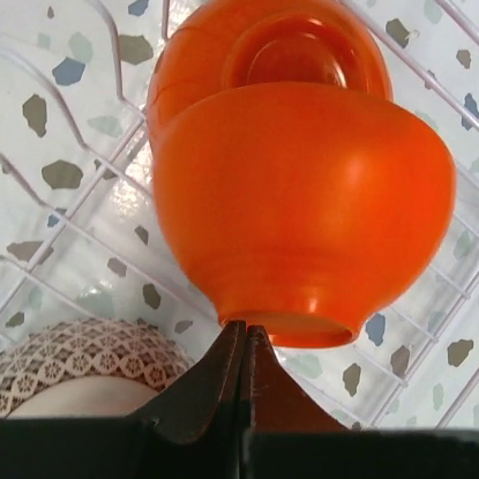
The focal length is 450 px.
(1) Would the dish rack @ (83, 236) sit on the right once the photo is rotated through 180 degrees?
Solution: Yes.
(2) With pixel columns counted from the left edge, is the centre column minus the dish rack @ (83, 236)'s column negative or positive?
Solution: Positive.
(3) Would lifting the patterned bowl @ (60, 363) straight up in the picture leave it on the right side of the image?
Solution: No.
